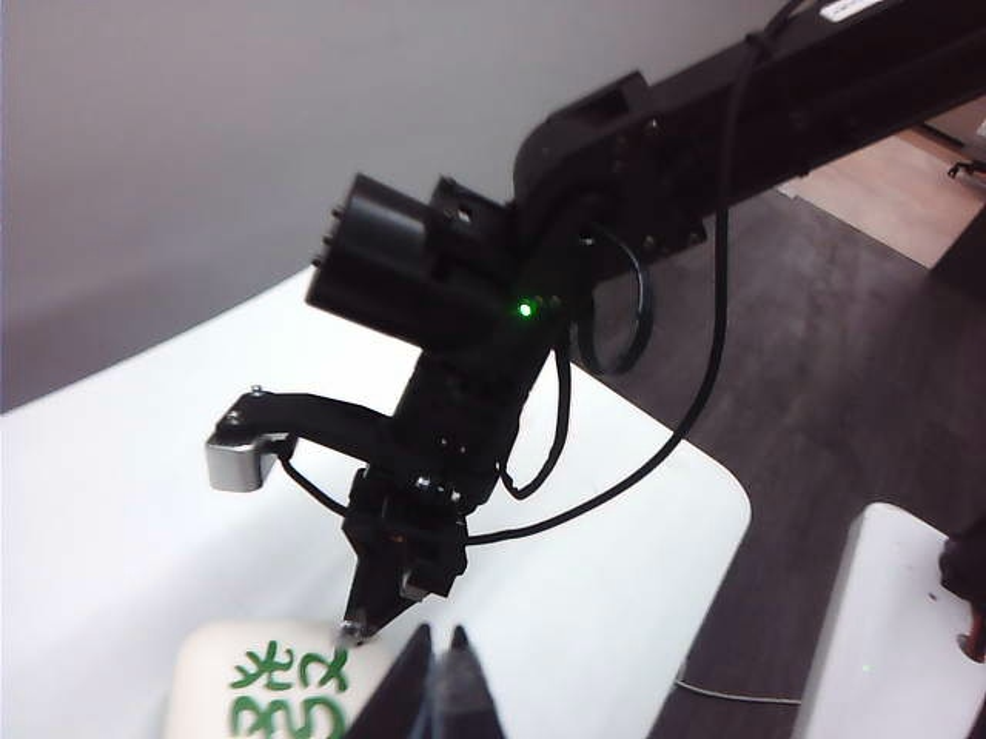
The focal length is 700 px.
**Question:** How far is the fingertip position from the block at x=262, y=690? Use mm. Format: JSON
**Answer:** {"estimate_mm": 336}

